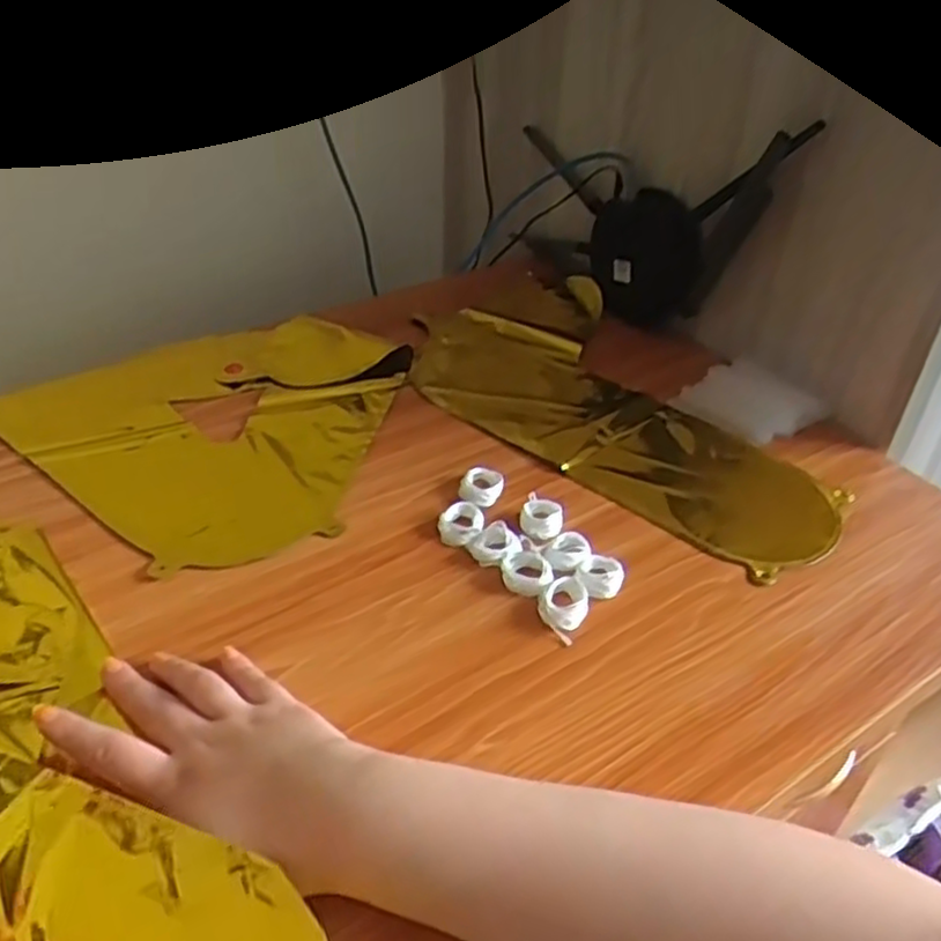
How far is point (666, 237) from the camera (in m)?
0.726
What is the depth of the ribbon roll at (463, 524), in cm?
54.9
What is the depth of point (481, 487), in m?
0.572
